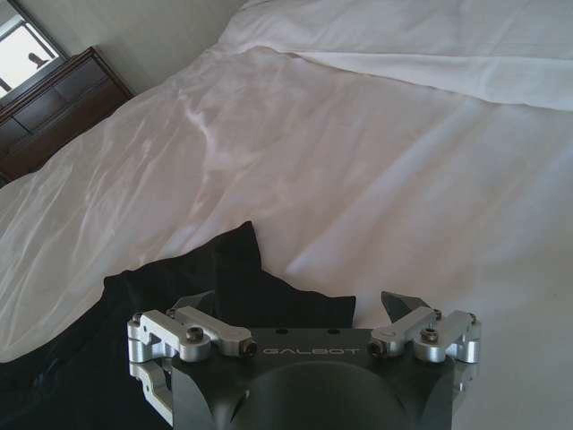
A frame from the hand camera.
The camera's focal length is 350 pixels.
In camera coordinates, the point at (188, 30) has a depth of 3.04 meters.
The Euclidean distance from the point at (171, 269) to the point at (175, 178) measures 0.23 meters.
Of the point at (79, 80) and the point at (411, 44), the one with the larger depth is the point at (79, 80).
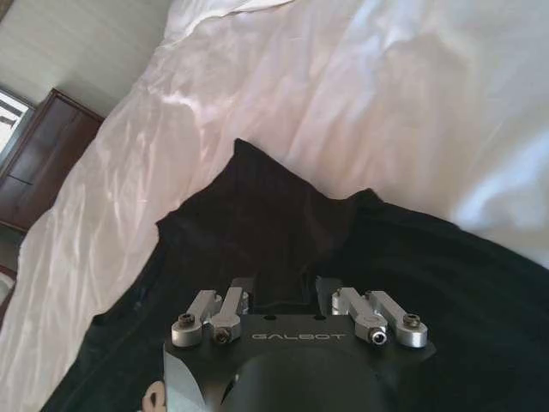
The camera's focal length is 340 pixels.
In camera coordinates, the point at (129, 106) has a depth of 1.23 meters.
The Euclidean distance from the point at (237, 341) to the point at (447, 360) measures 0.13 meters.
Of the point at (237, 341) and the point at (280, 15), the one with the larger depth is the point at (280, 15).
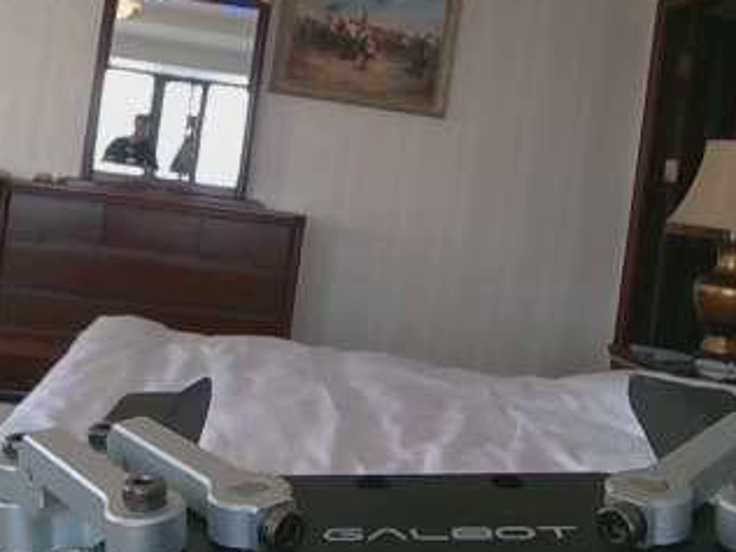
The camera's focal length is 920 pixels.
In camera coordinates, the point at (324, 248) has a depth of 4.06 meters.
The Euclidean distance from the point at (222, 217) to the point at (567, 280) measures 1.67 meters.
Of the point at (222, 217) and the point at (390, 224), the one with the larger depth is the point at (390, 224).
